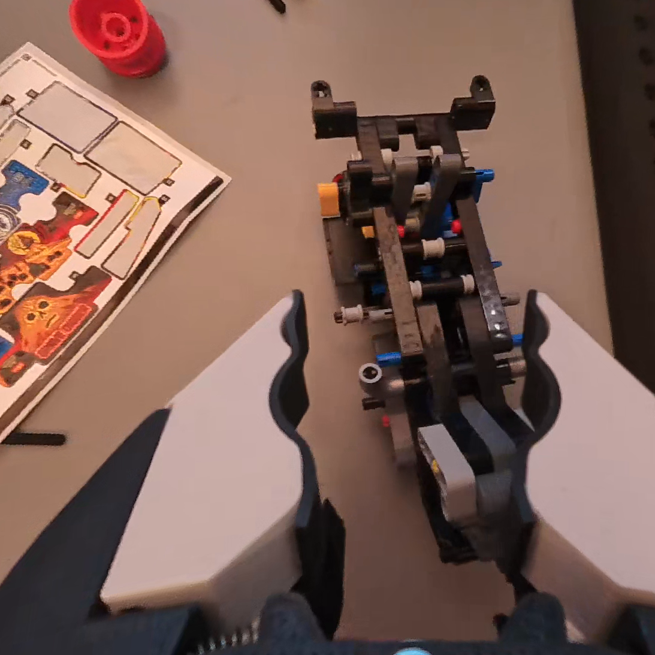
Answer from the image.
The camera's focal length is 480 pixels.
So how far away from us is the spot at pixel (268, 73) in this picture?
It's about 25.0 cm away.

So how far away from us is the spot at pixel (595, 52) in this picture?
It's about 24.5 cm away.

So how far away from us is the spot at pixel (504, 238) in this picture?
It's about 22.9 cm away.

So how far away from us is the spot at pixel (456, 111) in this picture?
It's about 18.3 cm away.

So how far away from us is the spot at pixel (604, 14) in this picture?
It's about 24.3 cm away.

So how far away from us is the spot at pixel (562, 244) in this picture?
It's about 22.8 cm away.

